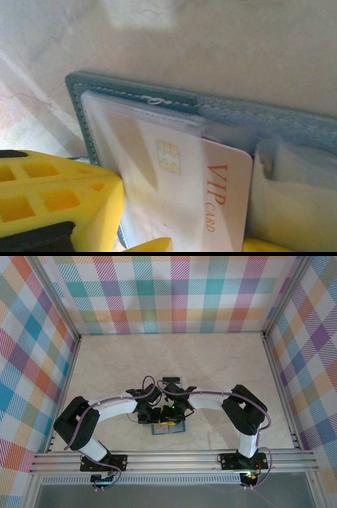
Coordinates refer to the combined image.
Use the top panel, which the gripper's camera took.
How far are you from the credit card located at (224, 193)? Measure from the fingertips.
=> about 3.0 cm
